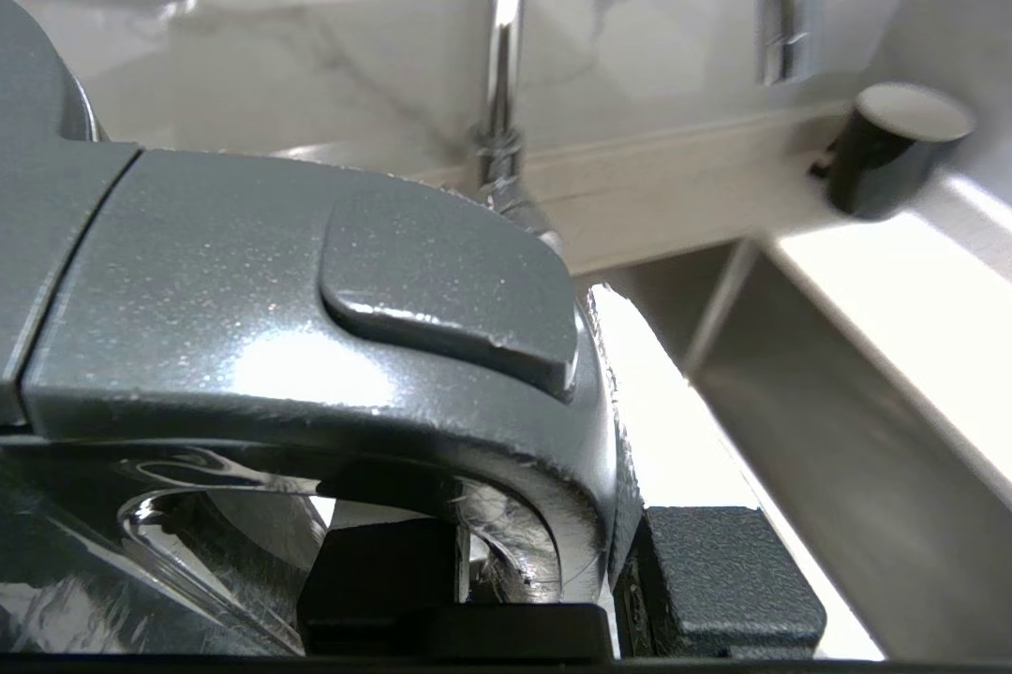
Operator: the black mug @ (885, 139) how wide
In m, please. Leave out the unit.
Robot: 0.09
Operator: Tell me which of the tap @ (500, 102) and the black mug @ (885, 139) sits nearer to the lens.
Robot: tap
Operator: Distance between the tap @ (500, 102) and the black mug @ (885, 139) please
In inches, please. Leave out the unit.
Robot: 14
